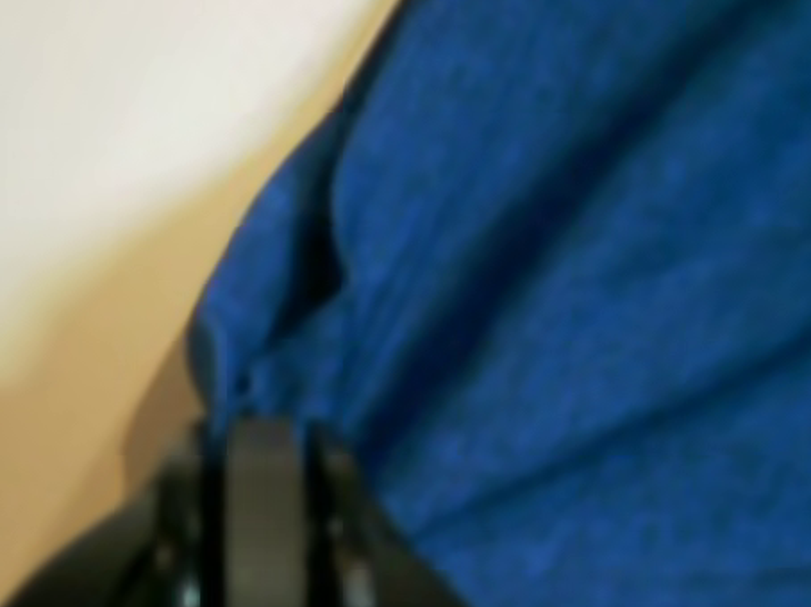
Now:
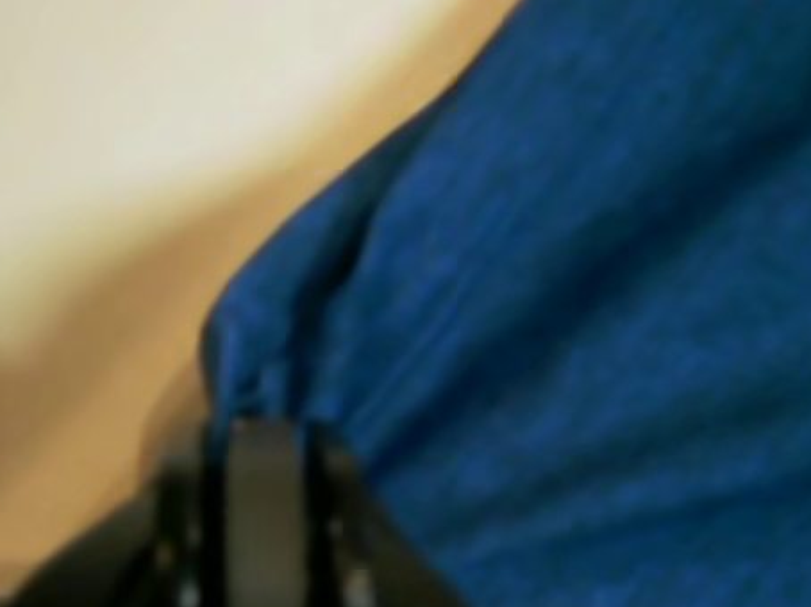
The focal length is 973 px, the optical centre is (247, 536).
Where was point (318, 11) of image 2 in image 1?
[0, 151]
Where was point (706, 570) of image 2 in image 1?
out of view
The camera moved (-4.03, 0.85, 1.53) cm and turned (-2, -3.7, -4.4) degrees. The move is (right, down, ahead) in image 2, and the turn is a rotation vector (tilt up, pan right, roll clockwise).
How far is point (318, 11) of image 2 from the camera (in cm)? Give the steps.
Same point in image 1: (0, 151)
Lens distortion: small
With the camera's turn undone = (0, 151) rotated by (2, 3.7, 4.4) degrees = (94, 101)
Disparity in x = 94 − 318 = -224 px
Pixels from centre = 94 − 247 = -153 px
Depth = (focal length × move right − pixels from centre × move ahead) ÷ disparity = (973 × (-4.03) − (-153) × 1.53) ÷ (-224) = (-3921.19 − (-234.09)) ÷ (-224) = -3687.1 ÷ (-224) = 16.5 cm
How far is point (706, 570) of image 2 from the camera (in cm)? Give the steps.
Same point in image 1: out of view, so can't triangulate
Estimated depth ≈ 14.7 cm
